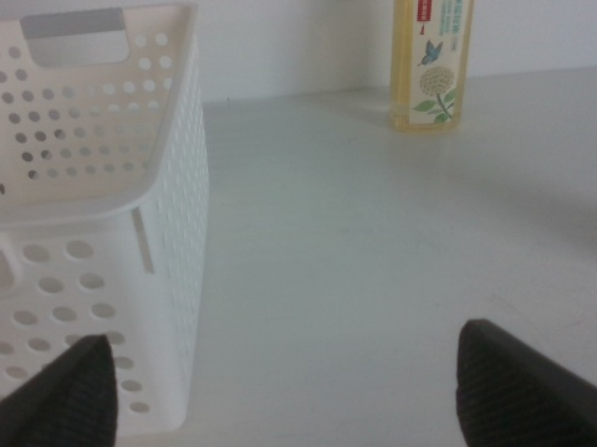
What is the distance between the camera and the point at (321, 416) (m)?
Around 0.277 meters.

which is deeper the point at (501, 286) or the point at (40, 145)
The point at (40, 145).

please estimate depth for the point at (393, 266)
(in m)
Around 0.369 meters.

